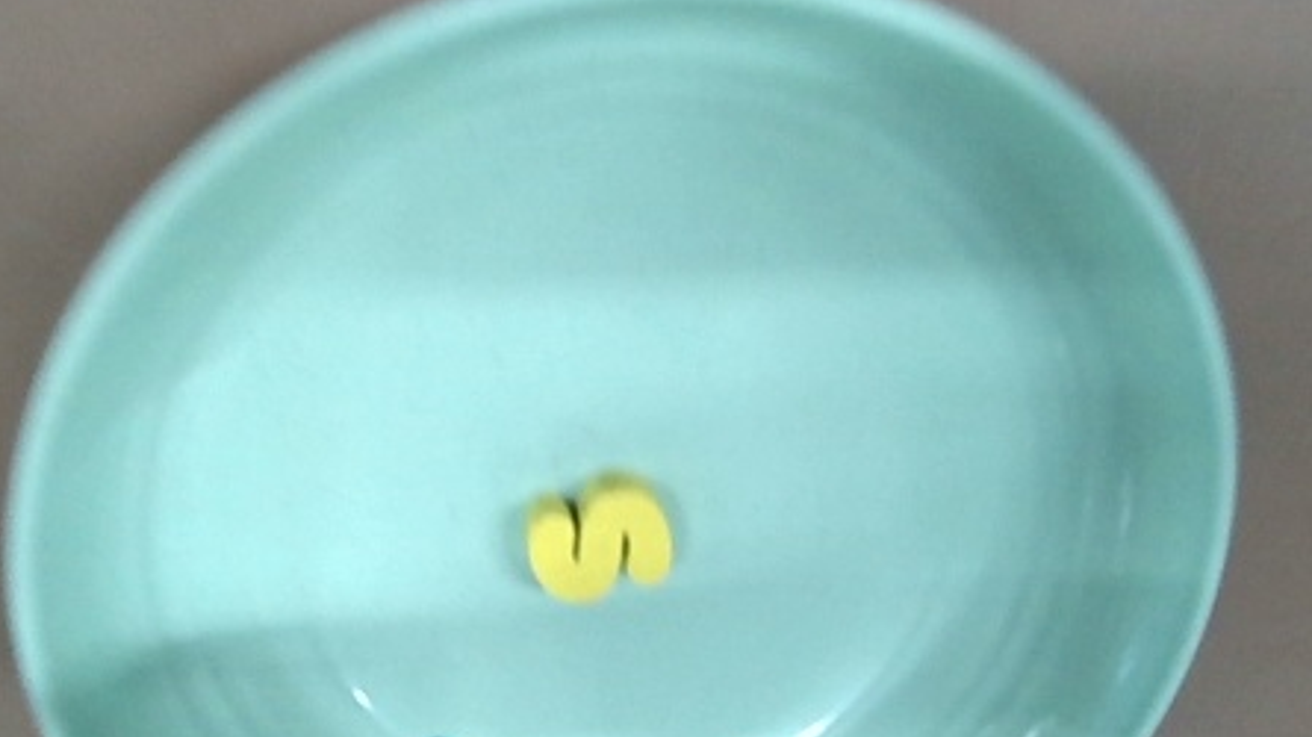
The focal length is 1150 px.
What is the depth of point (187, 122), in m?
0.168
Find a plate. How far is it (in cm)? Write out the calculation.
Location: (735, 234)
Endpoints: (31, 406), (1230, 504)
Span in pixels = √((1230 − 31)² + (504 − 406)²) = 1203 px
True span ≈ 18.8 cm
Distance from the camera = focal length × true span / span in pixels = 1150 × 18.8 / 1203 = 18.0 cm
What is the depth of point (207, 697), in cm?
19.5
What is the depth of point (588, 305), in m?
0.181
